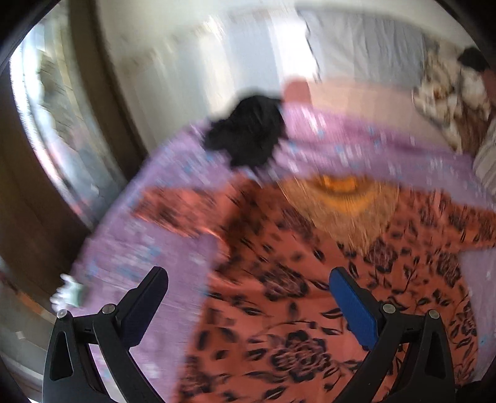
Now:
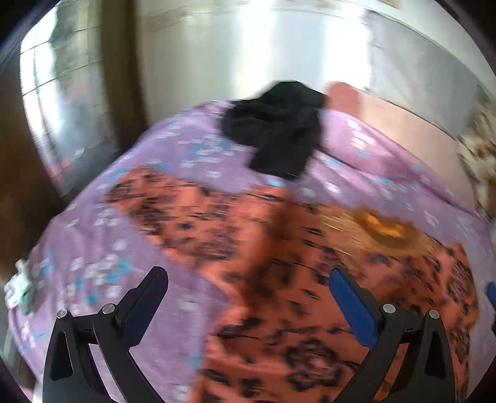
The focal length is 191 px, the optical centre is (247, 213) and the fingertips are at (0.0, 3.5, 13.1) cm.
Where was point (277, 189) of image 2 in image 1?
[250, 180]
